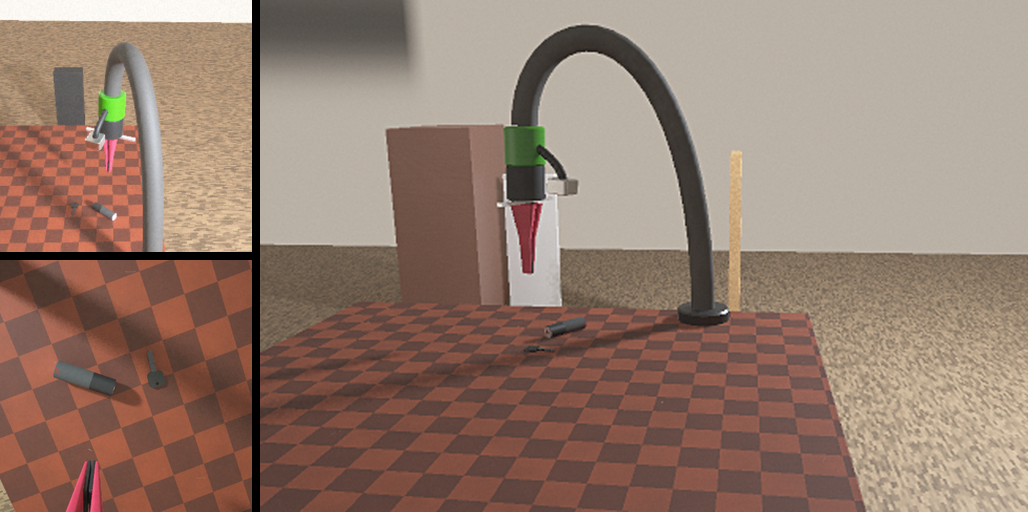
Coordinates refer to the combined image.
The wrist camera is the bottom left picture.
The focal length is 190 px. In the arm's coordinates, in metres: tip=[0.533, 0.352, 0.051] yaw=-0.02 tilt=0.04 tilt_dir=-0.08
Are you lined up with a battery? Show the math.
Battery: pixel (84, 378)
Where the gripper would land: (94, 427)
Offset right in the picture ≈ -0.010 m
Offset up in the picture ≈ 0.064 m
Picture right, in the arm's axes = (cos(yaw), sin(yaw)) = (cos(-0.02), sin(-0.02)) = (1.000, -0.020)
Picture up, in the arm's axes = (-sin(yaw), cos(yaw)) = (0.020, 1.000)
Move = offset right × picture right + offset up × picture up = -0.010 × (1.000, -0.020) + 0.064 × (0.020, 1.000) = (-0.009, 0.064) m
New position = tip + move = (0.533, 0.352) + (-0.009, 0.064) = (0.524, 0.416) m
Distance to move = √((-0.009)² + 0.064²) = 0.065 m
Lined up (within 0.02 m)? 0.065 ≥ 0.02, so no
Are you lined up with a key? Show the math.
Key: pixel (154, 373)
Where the gripper would land: (94, 427)
Offset right in the picture ≈ 0.075 m
Offset up in the picture ≈ 0.068 m
Picture right, in the arm's axes = (cos(yaw), sin(yaw)) = (cos(-0.02), sin(-0.02)) = (1.000, -0.020)
Picture up, in the arm's axes = (-sin(yaw), cos(yaw)) = (0.020, 1.000)
Move = offset right × picture right + offset up × picture up = 0.075 × (1.000, -0.020) + 0.068 × (0.020, 1.000) = (0.076, 0.067) m
New position = tip + move = (0.533, 0.352) + (0.076, 0.067) = (0.609, 0.419) m
Distance to move = √(0.076² + 0.067²) = 0.101 m
Lined up (within 0.02 m)? 0.101 ≥ 0.02, so no
